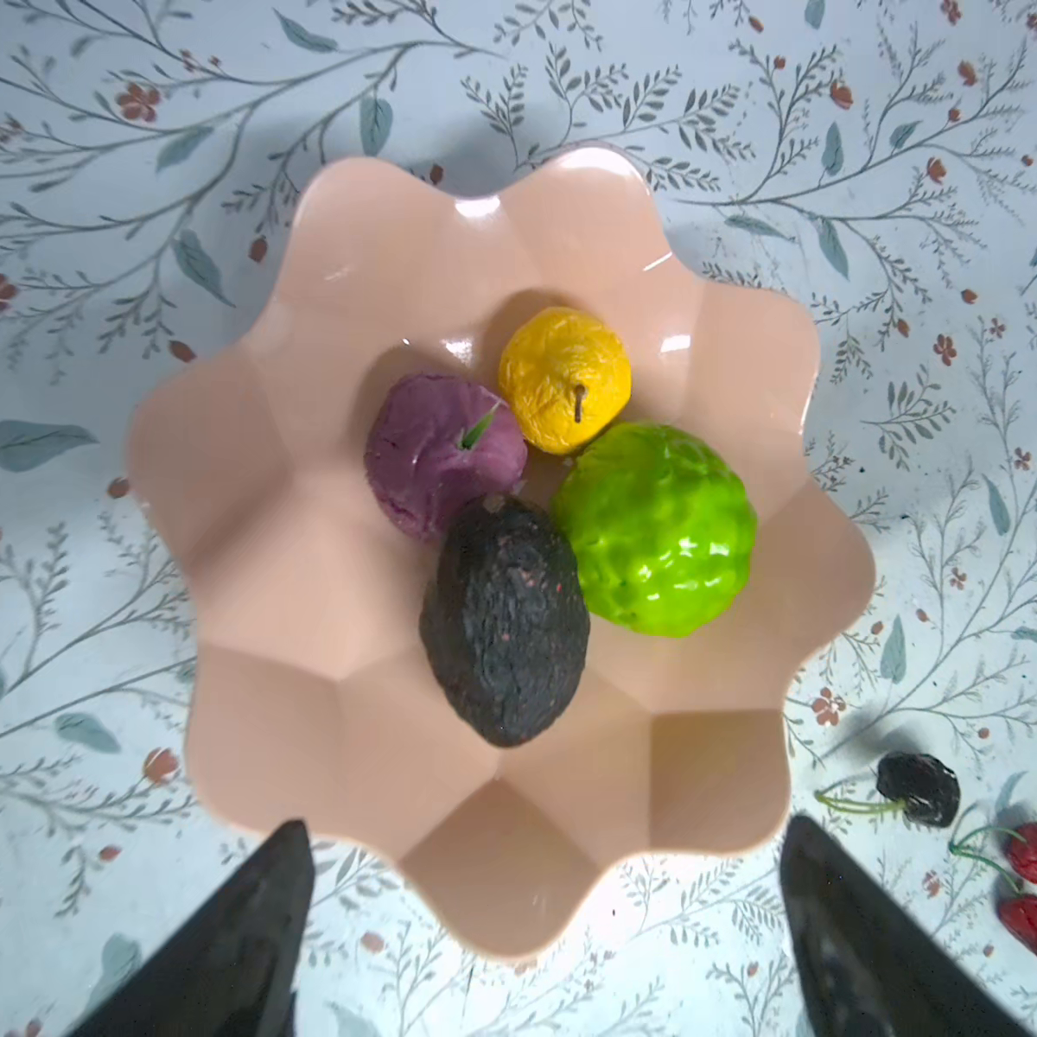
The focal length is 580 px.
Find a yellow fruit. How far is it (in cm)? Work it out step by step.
Position in the image: (565, 378)
Opposite edges: (529, 319), (599, 431)
Apparent size = √((599 - 529)² + (431 - 319)²) = 132 px
True size ≈ 4.6 cm
Depth = focal length · true size / apparent size = 580 · 4.6 / 132 = 20.2 cm
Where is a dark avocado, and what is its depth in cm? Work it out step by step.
Position in the image: (507, 620)
Opposite edges: (473, 730), (544, 512)
Apparent size = √((544 - 473)² + (730 - 512)²) = 229 px
True size ≈ 7.4 cm
Depth = focal length · true size / apparent size = 580 · 7.4 / 229 = 18.7 cm
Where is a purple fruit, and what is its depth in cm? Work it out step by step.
Position in the image: (441, 462)
Opposite edges: (373, 493), (505, 401)
Apparent size = √((505 - 373)² + (493 - 401)²) = 161 px
True size ≈ 5.5 cm
Depth = focal length · true size / apparent size = 580 · 5.5 / 161 = 19.8 cm
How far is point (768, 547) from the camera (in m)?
0.247
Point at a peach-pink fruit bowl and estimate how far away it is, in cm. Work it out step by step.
Position in the image: (270, 503)
Opposite edges: (195, 608), (814, 481)
Apparent size = √((814 - 195)² + (608 - 481)²) = 632 px
True size ≈ 23.1 cm
Depth = focal length · true size / apparent size = 580 · 23.1 / 632 = 21.2 cm
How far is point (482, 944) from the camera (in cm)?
17.4
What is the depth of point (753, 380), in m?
0.242
